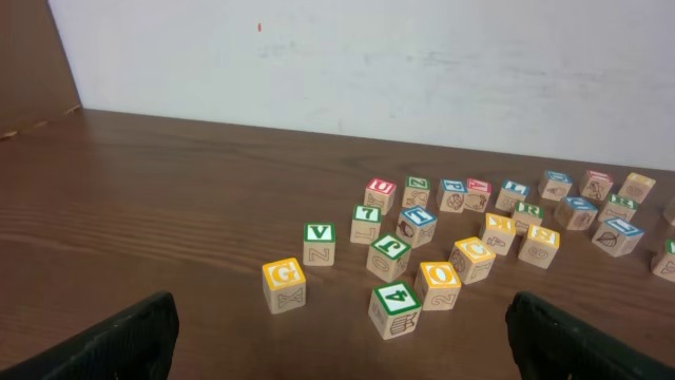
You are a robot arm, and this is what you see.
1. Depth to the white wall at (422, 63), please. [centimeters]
55.1
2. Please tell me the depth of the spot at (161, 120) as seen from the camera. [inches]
24.3
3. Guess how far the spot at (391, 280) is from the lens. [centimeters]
32.4
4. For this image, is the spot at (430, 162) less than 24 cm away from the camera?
No
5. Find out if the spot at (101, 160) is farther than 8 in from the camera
Yes
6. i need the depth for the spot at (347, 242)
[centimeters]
37.0
